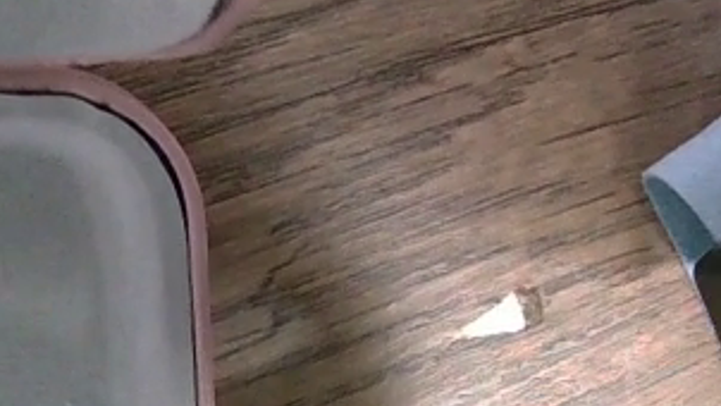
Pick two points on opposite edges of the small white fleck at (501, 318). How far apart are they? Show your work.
True span ≈ 1.1 cm
Edge pixels: (462, 338), (541, 299)
Span in the image = √((541 − 462)² + (338 − 299)²) = 88 px
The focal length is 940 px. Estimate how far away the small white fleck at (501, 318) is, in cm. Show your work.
Depth = focal length × true span ÷ span in the image = 940 × 1.1 ÷ 88 = 11.8 cm
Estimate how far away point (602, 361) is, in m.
0.120
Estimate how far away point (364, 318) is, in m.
0.110
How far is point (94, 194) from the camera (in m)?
0.099
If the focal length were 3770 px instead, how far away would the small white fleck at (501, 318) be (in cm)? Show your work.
Depth = focal length × true span ÷ span in the image = 3770 × 1.1 ÷ 88 = 47.1 cm
